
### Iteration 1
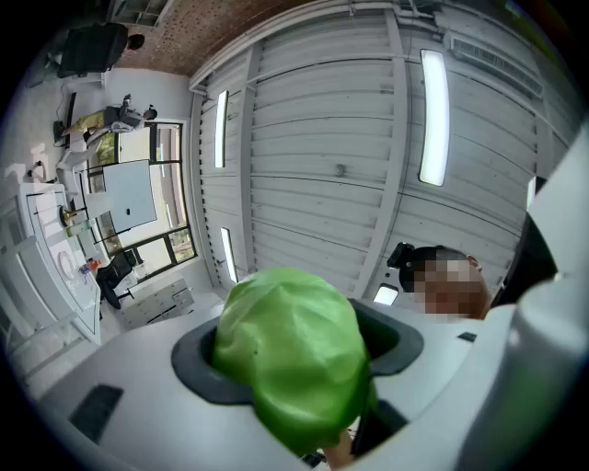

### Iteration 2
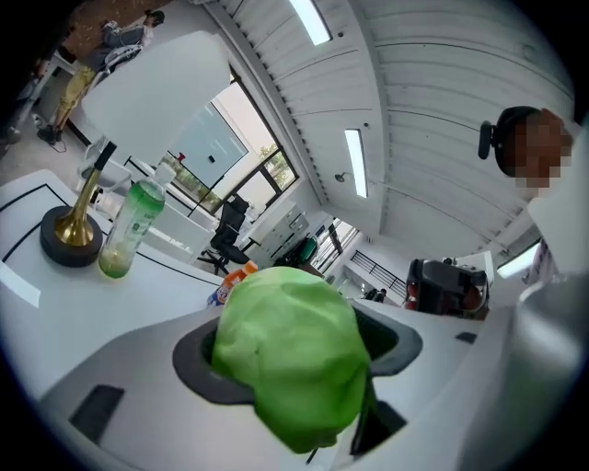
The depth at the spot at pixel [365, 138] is 1.65 m.
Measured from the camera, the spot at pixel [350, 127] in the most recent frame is 1.67 m away.
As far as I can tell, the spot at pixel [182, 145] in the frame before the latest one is 2.44 m from the camera.
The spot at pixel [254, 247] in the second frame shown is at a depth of 3.04 m.
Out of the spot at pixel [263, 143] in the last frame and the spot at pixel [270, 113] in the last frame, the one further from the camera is the spot at pixel [263, 143] in the last frame.
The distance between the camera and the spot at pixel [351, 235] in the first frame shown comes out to 1.60 m.
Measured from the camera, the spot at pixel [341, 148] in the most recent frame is 2.15 m away.
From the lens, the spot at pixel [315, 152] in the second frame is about 2.76 m away.
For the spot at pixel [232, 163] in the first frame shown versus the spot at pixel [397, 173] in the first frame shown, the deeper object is the spot at pixel [232, 163] in the first frame shown.
